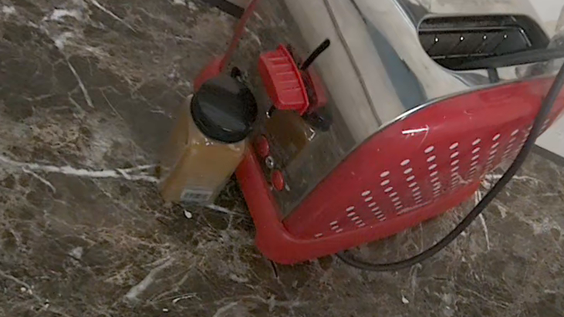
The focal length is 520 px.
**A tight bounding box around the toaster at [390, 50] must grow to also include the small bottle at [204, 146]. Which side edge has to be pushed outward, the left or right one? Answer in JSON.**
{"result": "left"}

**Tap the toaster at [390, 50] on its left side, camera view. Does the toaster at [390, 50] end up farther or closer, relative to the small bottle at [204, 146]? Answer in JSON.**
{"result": "farther"}

